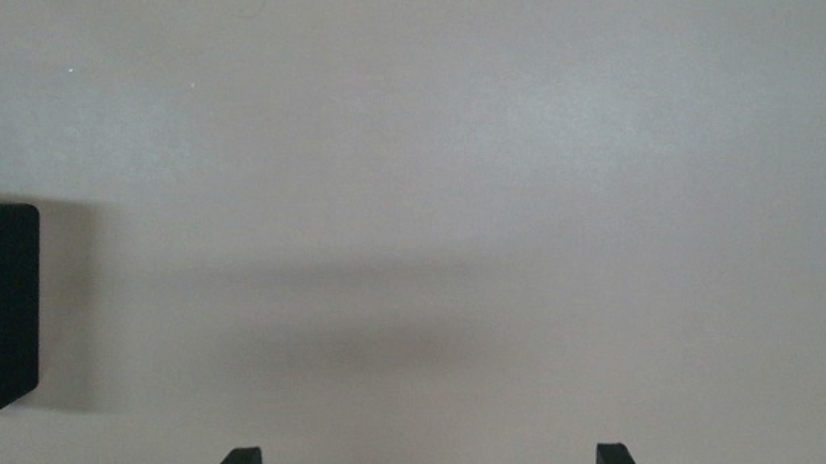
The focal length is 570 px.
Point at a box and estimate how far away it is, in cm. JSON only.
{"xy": [16, 305], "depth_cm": 61.8}
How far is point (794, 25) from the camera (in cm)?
58.7
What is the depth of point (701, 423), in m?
0.65
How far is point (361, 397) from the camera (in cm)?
66.1
